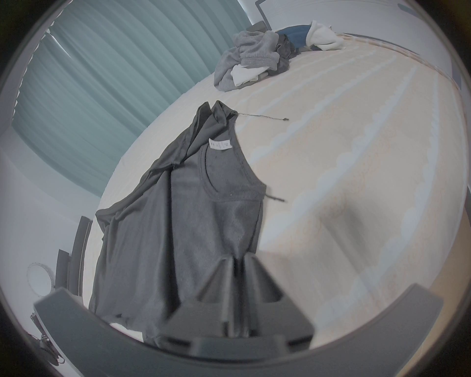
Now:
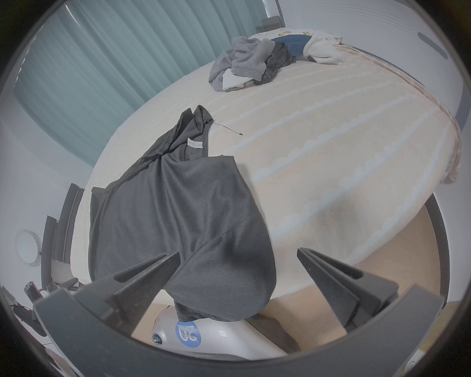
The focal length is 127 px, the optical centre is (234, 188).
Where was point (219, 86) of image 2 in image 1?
[230, 84]
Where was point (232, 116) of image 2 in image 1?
[261, 105]
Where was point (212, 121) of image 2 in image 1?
[236, 114]
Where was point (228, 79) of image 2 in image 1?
[239, 74]
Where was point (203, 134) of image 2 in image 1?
[228, 129]
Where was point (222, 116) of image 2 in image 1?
[247, 108]
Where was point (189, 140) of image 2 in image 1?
[211, 141]
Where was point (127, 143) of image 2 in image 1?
[132, 166]
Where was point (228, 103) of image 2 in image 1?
[247, 96]
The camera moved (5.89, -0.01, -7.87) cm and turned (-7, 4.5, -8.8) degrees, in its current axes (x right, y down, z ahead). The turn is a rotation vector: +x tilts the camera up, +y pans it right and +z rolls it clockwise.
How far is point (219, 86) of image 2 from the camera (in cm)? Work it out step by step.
Same point in image 1: (230, 84)
Lens distortion: too large to triangulate
Depth ≈ 33.5 cm
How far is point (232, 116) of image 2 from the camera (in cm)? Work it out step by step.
Same point in image 1: (261, 105)
Lens distortion: too large to triangulate
Depth ≈ 25.8 cm
